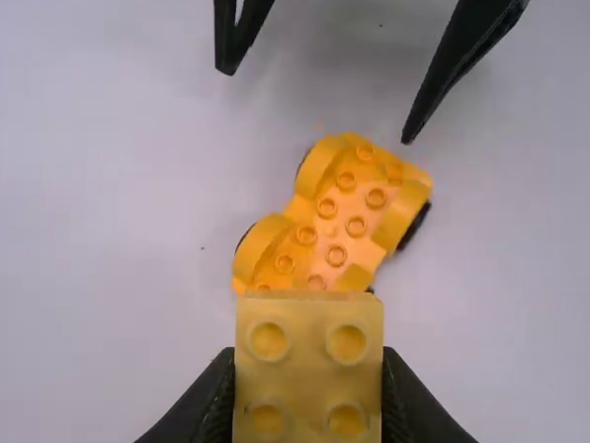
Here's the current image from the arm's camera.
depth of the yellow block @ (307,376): 8.7 cm
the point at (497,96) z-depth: 20.4 cm
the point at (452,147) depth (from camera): 19.8 cm
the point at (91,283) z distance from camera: 20.4 cm
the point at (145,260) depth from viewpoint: 20.3 cm
